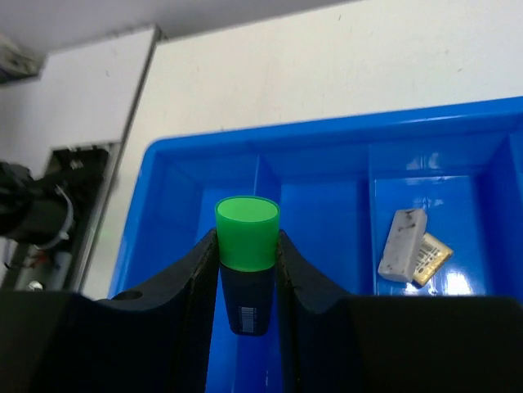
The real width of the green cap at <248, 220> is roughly 1.0 inches.
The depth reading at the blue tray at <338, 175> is 10.5 inches.
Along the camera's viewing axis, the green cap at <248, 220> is 4.9 inches out.
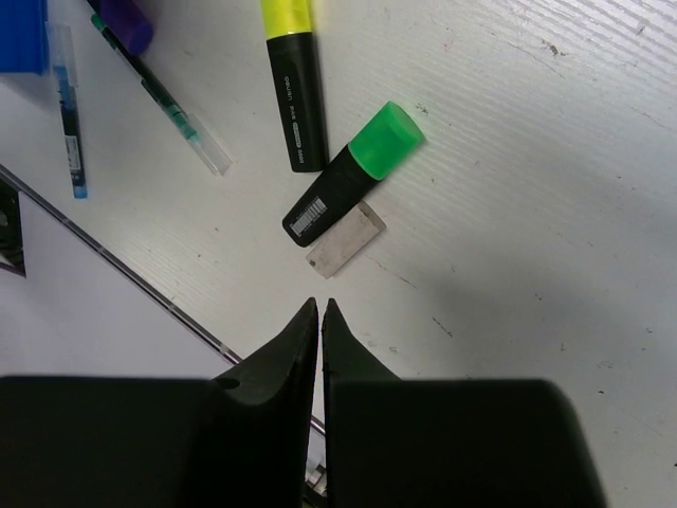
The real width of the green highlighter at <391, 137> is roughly 1.0 inches.
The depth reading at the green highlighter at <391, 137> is 8.2 inches.
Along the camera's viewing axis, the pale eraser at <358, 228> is 9.6 inches out.
